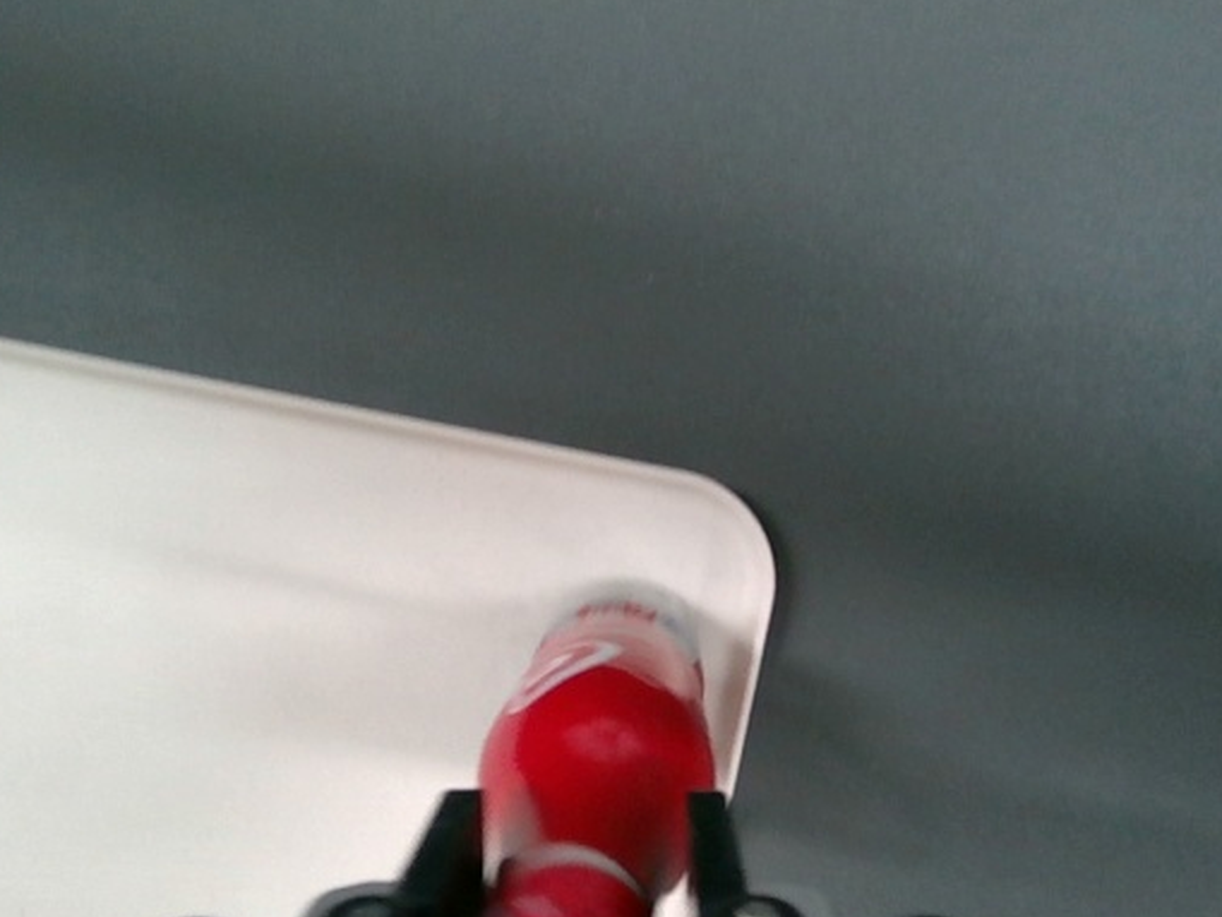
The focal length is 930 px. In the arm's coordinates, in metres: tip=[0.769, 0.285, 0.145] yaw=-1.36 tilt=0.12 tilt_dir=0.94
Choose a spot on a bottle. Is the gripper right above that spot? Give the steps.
Bottle: at (598, 750)
Spot straight below the gripper: (569, 842)
Error right in the picture ≈ 0.002 m
Error up in the picture ≈ 0.009 m
Picture right, in the arm's axes = (cos(yaw), sin(yaw)) = (cos(-1.36), sin(-1.36)) = (0.209, -0.978)
Picture up, in the arm's axes = (-sin(yaw), cos(yaw)) = (0.978, 0.209)
Move = error right × picture right + error up × picture up = 0.002 × (0.209, -0.978) + 0.009 × (0.978, 0.209) = (0.009, 0.000) m
Target = tip + move = (0.769, 0.285) + (0.009, 0.000) = (0.778, 0.285) m
Distance to move = √(0.009² + 0.000²) = 0.009 m
Lined up (within 0.02 m)? 0.009 < 0.02, so yes
